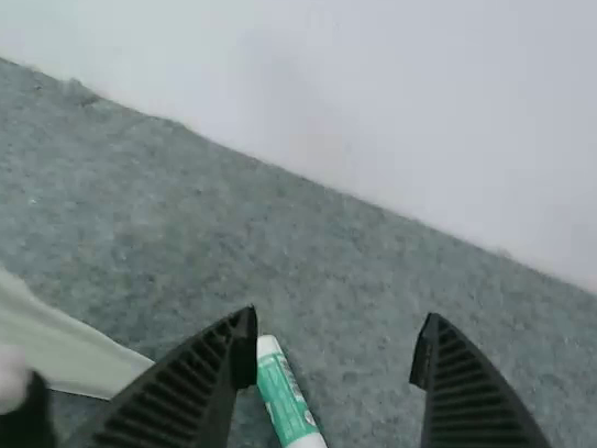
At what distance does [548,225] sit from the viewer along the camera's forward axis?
35.0 centimetres

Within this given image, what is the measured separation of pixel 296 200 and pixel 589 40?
0.21m

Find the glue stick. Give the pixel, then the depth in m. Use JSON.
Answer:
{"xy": [289, 406], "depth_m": 0.244}

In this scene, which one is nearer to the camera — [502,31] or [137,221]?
[502,31]

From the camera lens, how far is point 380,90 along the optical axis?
1.132 ft

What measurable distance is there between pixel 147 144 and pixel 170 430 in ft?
1.18

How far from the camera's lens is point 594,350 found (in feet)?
1.05

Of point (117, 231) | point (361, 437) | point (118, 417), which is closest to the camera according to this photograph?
point (118, 417)

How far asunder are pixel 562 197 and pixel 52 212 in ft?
1.15

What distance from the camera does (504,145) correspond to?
13.02 inches

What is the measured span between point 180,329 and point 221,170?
0.15 m

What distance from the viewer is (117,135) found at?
1.376 ft

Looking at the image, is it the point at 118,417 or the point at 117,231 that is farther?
the point at 117,231

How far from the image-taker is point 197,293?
0.31m

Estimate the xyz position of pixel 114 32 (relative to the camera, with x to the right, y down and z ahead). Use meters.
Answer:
(-0.153, -0.160, 0.415)

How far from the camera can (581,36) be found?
276mm

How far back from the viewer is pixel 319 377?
27.8 cm

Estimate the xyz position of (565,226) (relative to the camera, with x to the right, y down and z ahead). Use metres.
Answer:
(0.185, 0.002, 0.345)
